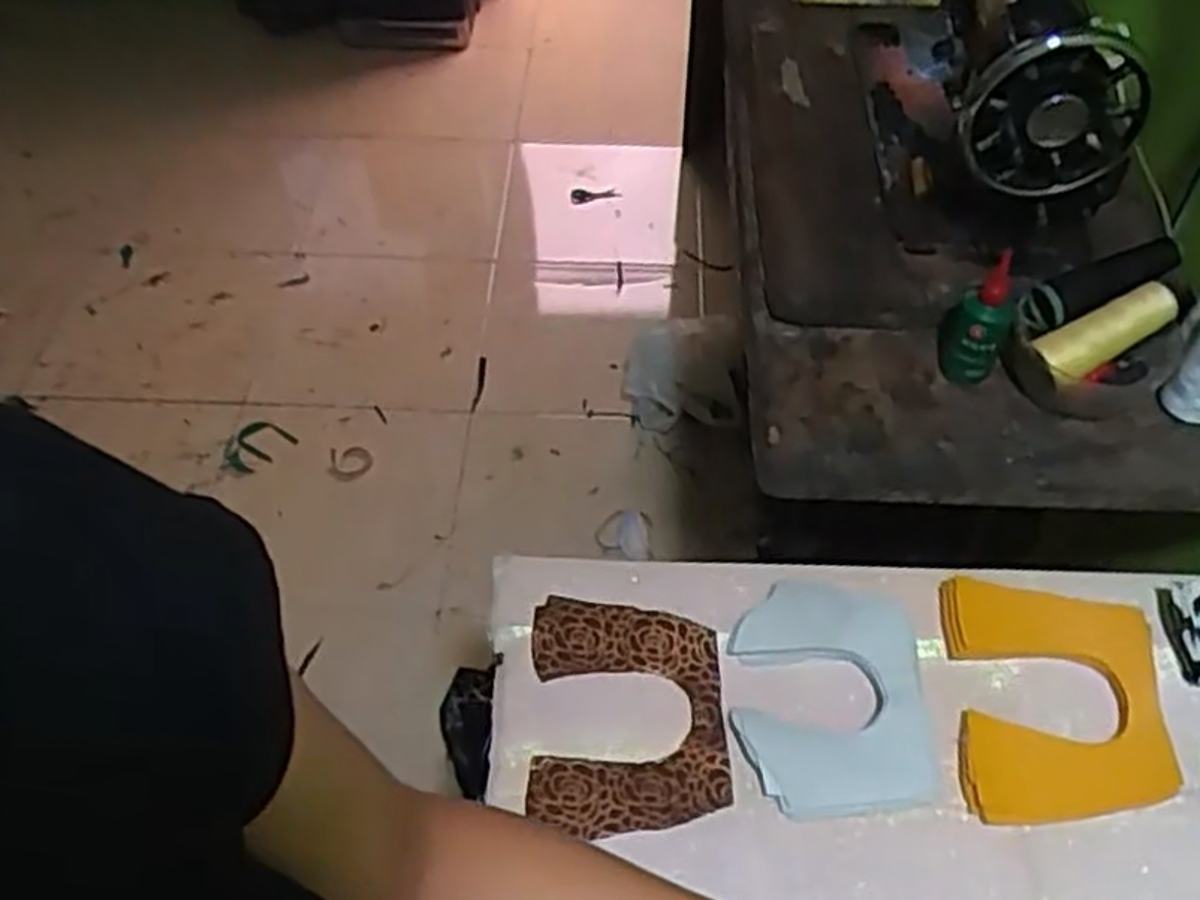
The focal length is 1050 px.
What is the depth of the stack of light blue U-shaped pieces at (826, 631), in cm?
65.3
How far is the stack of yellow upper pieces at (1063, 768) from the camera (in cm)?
65.2
